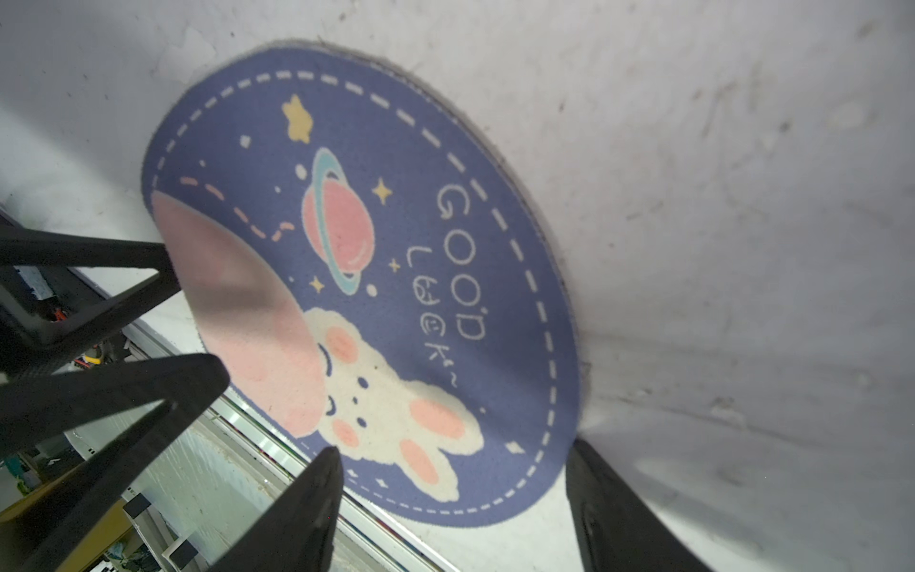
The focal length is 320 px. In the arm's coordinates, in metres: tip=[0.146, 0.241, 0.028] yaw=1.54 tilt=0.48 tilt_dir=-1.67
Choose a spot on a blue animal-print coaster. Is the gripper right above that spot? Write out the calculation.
Blue animal-print coaster: pixel (354, 241)
Going straight down, the gripper lands at: (475, 424)
Error right in the image ≈ -0.041 m
Error up in the image ≈ 0.055 m
Image right, in the arm's axes = (cos(yaw), sin(yaw)) = (cos(1.54), sin(1.54)) = (0.031, 1.000)
Image up, in the arm's axes = (-sin(yaw), cos(yaw)) = (-1.000, 0.031)
Move = error right × image right + error up × image up = -0.041 × (0.031, 1.000) + 0.055 × (-1.000, 0.031) = (-0.056, -0.039) m
Goal = tip + move = (0.146, 0.241) + (-0.056, -0.039) = (0.090, 0.202) m
Distance to move = √((-0.056)² + (-0.039)²) = 0.068 m
Lined up (within 0.02 m)? 0.068 ≥ 0.02, so no
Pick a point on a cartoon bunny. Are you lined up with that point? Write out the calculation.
Cartoon bunny: pixel (300, 360)
Going straight down, the gripper lands at: (475, 424)
Error right in the image ≈ -0.084 m
Error up in the image ≈ -0.004 m
Image right, in the arm's axes = (cos(yaw), sin(yaw)) = (cos(1.54), sin(1.54)) = (0.031, 1.000)
Image up, in the arm's axes = (-sin(yaw), cos(yaw)) = (-1.000, 0.031)
Move = error right × image right + error up × image up = -0.084 × (0.031, 1.000) + (-0.004) × (-1.000, 0.031) = (0.001, -0.084) m
Goal = tip + move = (0.146, 0.241) + (0.001, -0.084) = (0.147, 0.157) m
Distance to move = √(0.001² + (-0.084)²) = 0.084 m
Lined up (within 0.02 m)? 0.084 ≥ 0.02, so no
